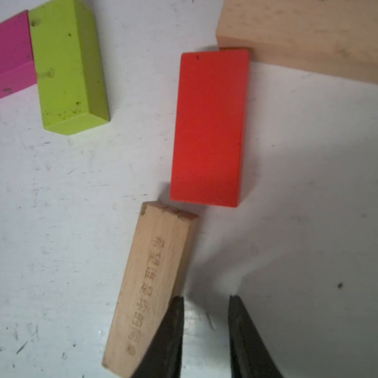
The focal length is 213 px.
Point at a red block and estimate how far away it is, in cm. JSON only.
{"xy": [209, 127], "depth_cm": 8.9}
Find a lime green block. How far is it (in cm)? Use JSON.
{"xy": [65, 65], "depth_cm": 10.7}
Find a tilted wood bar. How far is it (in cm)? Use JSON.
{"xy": [151, 285], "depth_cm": 9.4}
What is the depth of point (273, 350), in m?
0.10
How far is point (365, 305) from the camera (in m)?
0.09
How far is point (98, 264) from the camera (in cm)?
11.7
